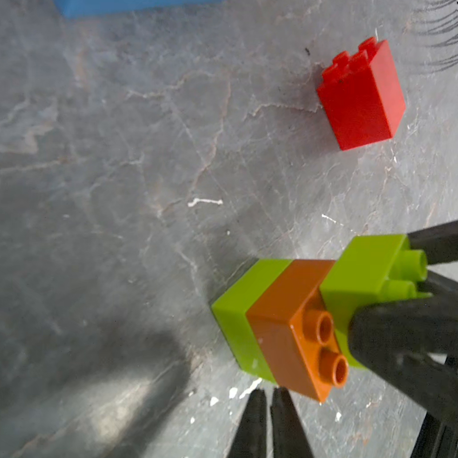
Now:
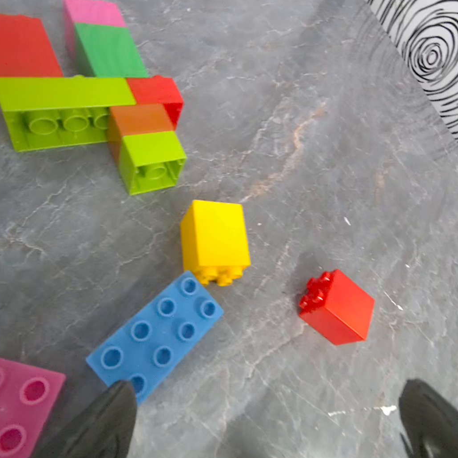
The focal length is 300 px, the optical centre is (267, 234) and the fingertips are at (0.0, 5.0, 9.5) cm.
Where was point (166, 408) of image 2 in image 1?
[137, 68]
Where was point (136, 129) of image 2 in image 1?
out of view
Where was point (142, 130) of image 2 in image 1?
out of view
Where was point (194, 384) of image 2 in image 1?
[182, 68]
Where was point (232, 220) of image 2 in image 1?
out of view
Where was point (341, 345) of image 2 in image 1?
[349, 151]
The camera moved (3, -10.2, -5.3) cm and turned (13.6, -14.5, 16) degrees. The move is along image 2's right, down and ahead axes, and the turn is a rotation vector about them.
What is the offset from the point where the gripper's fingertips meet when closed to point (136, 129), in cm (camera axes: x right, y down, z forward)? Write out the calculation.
In image 1: out of view, so can't triangulate
Depth ≈ 17.6 cm
Right of the camera ≈ -7.7 cm
Down from the camera ≈ -5.8 cm
Offset = (right, down, depth) - fingertips = (-7.7, -5.8, 17.6) - (0.0, 5.0, 9.5) = (-7.7, -10.8, 8.1) cm
Is that point where the fingertips would close? no
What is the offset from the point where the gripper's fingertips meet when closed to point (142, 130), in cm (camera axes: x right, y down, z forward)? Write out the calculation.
In image 1: out of view, so can't triangulate
Depth ≈ 17.7 cm
Right of the camera ≈ -7.4 cm
Down from the camera ≈ -5.7 cm
Offset = (right, down, depth) - fingertips = (-7.4, -5.7, 17.7) - (0.0, 5.0, 9.5) = (-7.4, -10.7, 8.2) cm
Is that point where the fingertips would close? no
